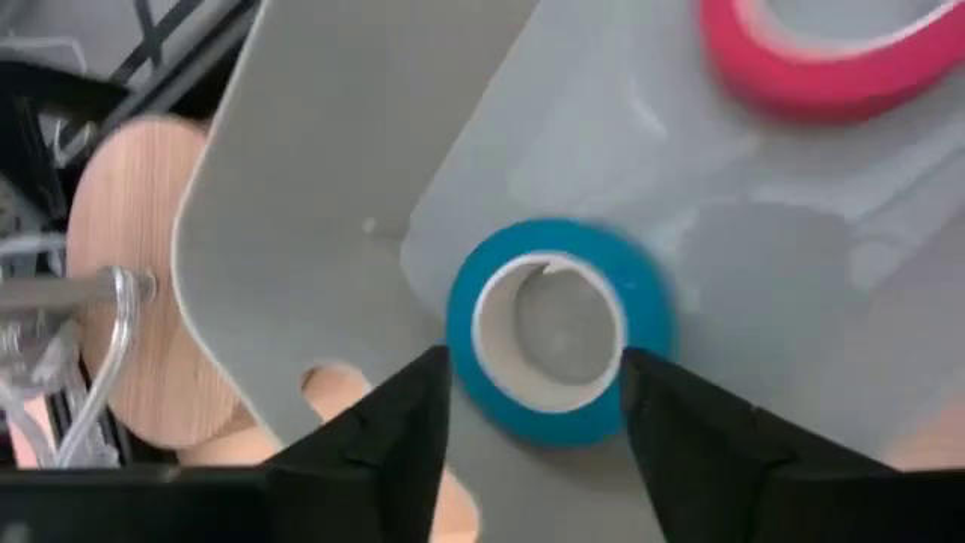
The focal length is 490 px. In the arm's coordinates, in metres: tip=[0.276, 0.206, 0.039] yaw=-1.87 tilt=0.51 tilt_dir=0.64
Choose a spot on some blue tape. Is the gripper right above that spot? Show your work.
Blue tape: pixel (557, 331)
Going straight down, the gripper lands at: (574, 335)
Offset right in the picture ≈ -0.005 m
Offset up in the picture ≈ 0.000 m
Picture right, in the arm's axes = (cos(yaw), sin(yaw)) = (cos(-1.87), sin(-1.87)) = (-0.295, -0.956)
Picture up, in the arm's axes = (-sin(yaw), cos(yaw)) = (0.956, -0.295)
Move = offset right × picture right + offset up × picture up = -0.005 × (-0.295, -0.956) + 0.000 × (0.956, -0.295) = (0.001, 0.005) m
New position = tip + move = (0.276, 0.206) + (0.001, 0.005) = (0.277, 0.211) m
Length of the move = √(0.001² + 0.005²) = 0.005 m
Lined up (within 0.02 m)? 0.005 < 0.02, so yes
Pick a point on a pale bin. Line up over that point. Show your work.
Pale bin: pixel (349, 198)
Going straight down, the gripper lands at: (574, 335)
Offset right in the picture ≈ -0.063 m
Offset up in the picture ≈ 0.040 m
Picture right, in the arm's axes = (cos(yaw), sin(yaw)) = (cos(-1.87), sin(-1.87)) = (-0.295, -0.956)
Picture up, in the arm's axes = (-sin(yaw), cos(yaw)) = (0.956, -0.295)
Move = offset right × picture right + offset up × picture up = -0.063 × (-0.295, -0.956) + 0.040 × (0.956, -0.295) = (0.057, 0.048) m
New position = tip + move = (0.276, 0.206) + (0.057, 0.048) = (0.333, 0.254) m
Length of the move = √(0.057² + 0.048²) = 0.075 m
Lined up to begin with (within 0.02 m)? 0.075 ≥ 0.02, so no
